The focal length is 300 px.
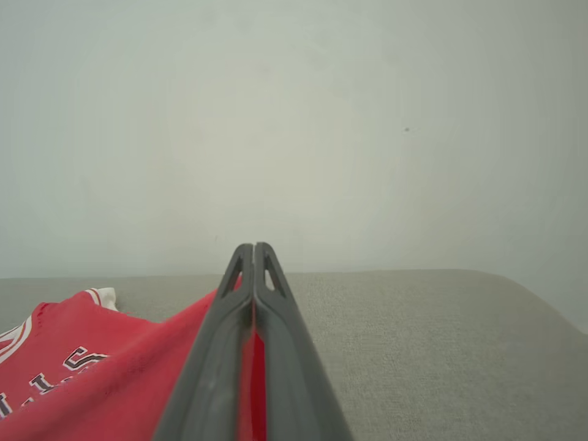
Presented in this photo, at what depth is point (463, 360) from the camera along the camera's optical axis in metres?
0.32

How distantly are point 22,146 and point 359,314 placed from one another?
73.3cm

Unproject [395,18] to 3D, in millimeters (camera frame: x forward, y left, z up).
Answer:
(511, -170, 338)

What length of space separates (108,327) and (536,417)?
0.41 metres

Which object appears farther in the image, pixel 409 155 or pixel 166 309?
pixel 409 155

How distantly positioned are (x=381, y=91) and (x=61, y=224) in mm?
729

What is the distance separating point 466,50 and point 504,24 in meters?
0.07

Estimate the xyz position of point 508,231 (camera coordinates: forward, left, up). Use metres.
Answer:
(0.646, -0.431, -0.023)

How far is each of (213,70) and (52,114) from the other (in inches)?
13.58

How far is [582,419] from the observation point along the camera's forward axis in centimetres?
26.2

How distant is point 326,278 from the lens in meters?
0.47

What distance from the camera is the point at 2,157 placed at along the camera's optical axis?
0.58m

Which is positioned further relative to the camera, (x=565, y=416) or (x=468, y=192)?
(x=468, y=192)

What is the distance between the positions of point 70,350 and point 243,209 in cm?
39.4

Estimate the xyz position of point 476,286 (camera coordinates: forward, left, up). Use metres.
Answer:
(0.458, -0.261, -0.095)

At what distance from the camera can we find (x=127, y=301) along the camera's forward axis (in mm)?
405

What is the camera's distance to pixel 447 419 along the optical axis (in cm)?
25.9

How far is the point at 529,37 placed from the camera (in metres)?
0.53

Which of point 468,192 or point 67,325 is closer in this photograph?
point 67,325

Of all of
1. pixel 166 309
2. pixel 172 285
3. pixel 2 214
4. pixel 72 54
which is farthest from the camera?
pixel 2 214

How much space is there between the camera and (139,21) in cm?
49.9

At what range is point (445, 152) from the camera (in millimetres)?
589

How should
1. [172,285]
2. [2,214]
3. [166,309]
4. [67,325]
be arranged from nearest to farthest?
[67,325]
[166,309]
[172,285]
[2,214]
